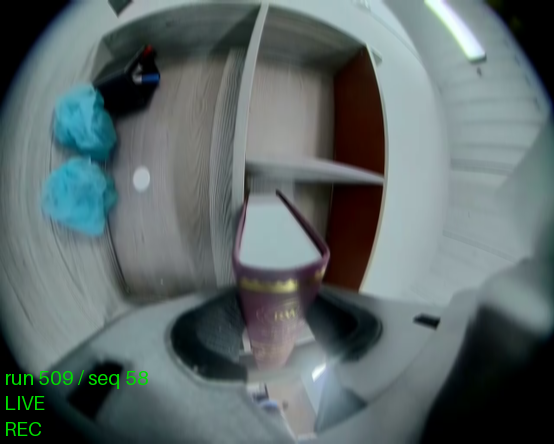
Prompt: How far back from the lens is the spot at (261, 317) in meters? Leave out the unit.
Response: 0.063

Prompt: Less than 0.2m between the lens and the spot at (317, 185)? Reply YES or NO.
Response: NO

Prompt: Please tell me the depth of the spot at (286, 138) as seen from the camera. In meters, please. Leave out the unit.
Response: 0.248

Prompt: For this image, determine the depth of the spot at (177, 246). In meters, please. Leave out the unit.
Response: 0.233

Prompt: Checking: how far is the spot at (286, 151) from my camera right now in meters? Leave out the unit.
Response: 0.256

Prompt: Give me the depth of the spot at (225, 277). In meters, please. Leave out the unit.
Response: 0.250

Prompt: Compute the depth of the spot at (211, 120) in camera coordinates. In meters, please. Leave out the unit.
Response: 0.197

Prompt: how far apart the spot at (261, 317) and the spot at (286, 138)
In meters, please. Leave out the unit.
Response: 0.295

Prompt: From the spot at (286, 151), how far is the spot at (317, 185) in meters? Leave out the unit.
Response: 0.100

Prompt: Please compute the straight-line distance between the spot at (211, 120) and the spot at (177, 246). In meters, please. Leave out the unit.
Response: 0.259

